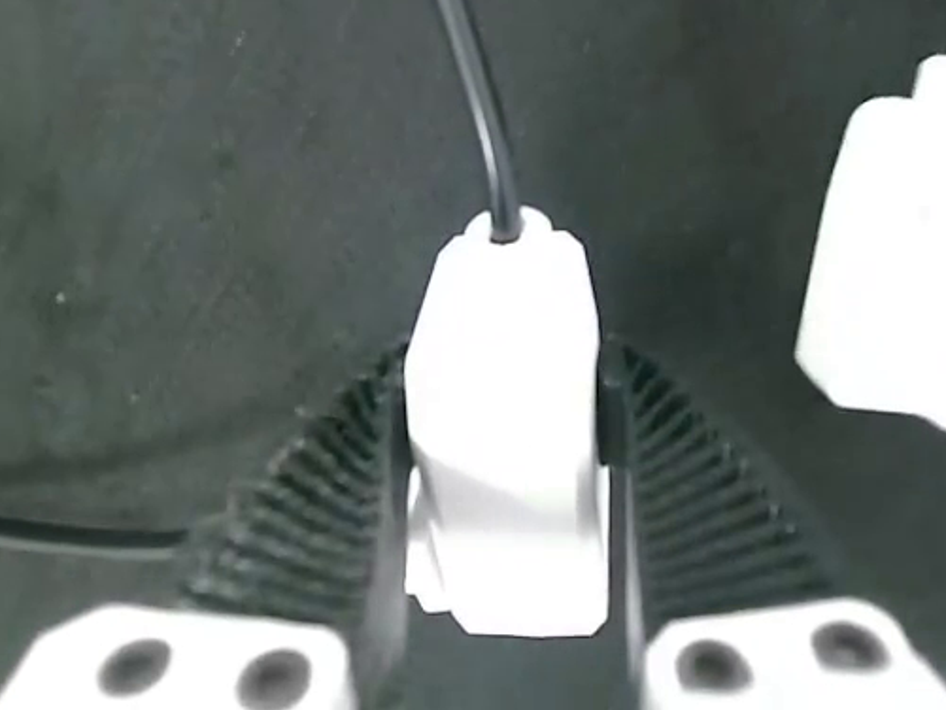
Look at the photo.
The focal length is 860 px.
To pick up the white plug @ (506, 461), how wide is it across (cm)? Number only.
2.4
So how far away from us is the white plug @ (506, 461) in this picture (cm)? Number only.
11.0
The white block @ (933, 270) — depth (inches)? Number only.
4.8
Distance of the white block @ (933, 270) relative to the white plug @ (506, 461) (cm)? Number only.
6.6
